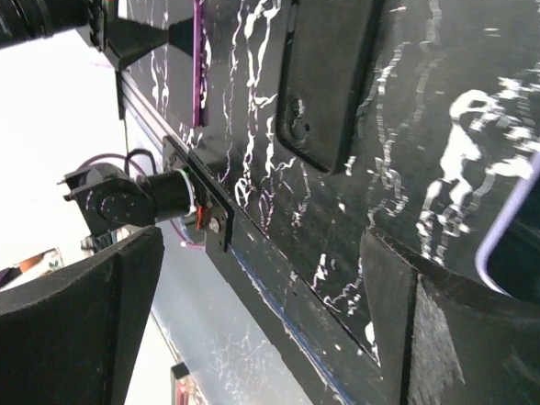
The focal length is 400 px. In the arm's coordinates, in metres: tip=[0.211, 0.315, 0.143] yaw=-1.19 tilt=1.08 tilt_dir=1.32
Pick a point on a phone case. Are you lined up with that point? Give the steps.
Phone case: pixel (331, 65)
Spot straight below the gripper: (457, 178)
Error right in the picture ≈ -0.098 m
Error up in the picture ≈ 0.056 m
Picture right, in the arm's axes = (cos(yaw), sin(yaw)) = (cos(-1.19), sin(-1.19)) = (0.372, -0.928)
Picture up, in the arm's axes = (-sin(yaw), cos(yaw)) = (0.928, 0.372)
Move = error right × picture right + error up × picture up = -0.098 × (0.372, -0.928) + 0.056 × (0.928, 0.372) = (0.016, 0.112) m
Goal = tip + move = (0.211, 0.315) + (0.016, 0.112) = (0.227, 0.427) m
Distance to move = √(0.016² + 0.112²) = 0.113 m
Lined up (within 0.02 m)? 0.113 ≥ 0.02, so no
